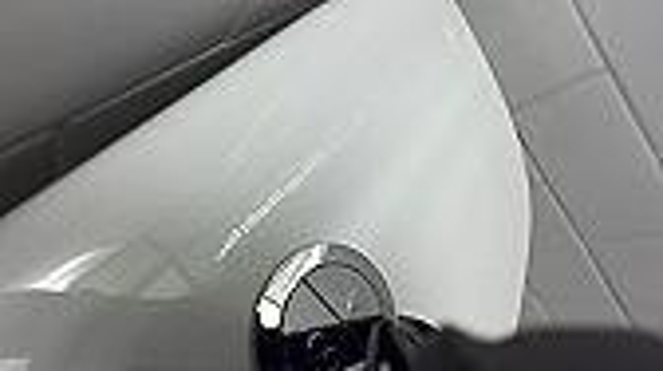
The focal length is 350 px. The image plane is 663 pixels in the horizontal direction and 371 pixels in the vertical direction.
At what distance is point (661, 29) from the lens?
0.829 feet

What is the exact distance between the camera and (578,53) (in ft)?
0.94

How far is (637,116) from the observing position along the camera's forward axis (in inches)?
11.14

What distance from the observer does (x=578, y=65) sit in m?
0.29

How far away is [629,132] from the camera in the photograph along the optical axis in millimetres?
292

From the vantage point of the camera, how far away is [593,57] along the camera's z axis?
281mm

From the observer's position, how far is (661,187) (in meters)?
0.30
